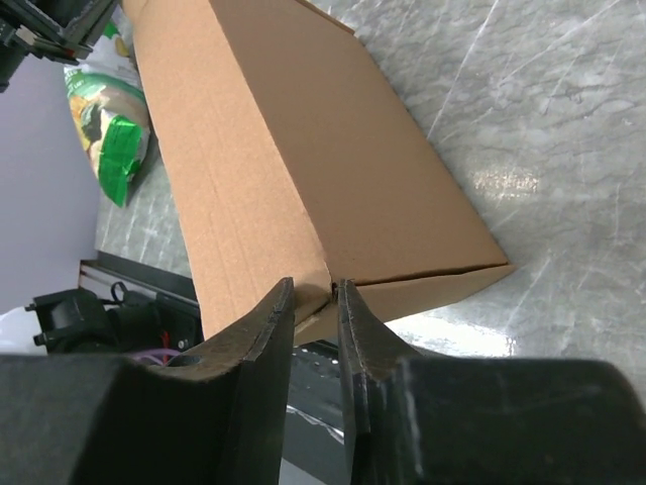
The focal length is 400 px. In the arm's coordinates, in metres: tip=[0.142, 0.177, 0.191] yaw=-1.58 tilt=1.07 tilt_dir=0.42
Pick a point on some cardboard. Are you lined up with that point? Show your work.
Cardboard: at (306, 176)
Going straight down, the gripper lands at: (316, 289)
Gap right in the picture ≈ -0.011 m
Gap up in the picture ≈ 0.046 m
Picture right, in the arm's axes = (cos(yaw), sin(yaw)) = (cos(-1.58), sin(-1.58)) = (-0.009, -1.000)
Picture up, in the arm's axes = (-sin(yaw), cos(yaw)) = (1.000, -0.009)
Move = gap right · picture right + gap up · picture up = -0.011 · (-0.009, -1.000) + 0.046 · (1.000, -0.009) = (0.046, 0.011) m
New position = tip + move = (0.142, 0.177) + (0.046, 0.011) = (0.188, 0.188) m
Distance to move = √(0.046² + 0.011²) = 0.047 m
Lined up (within 0.02 m)? 0.047 ≥ 0.02, so no
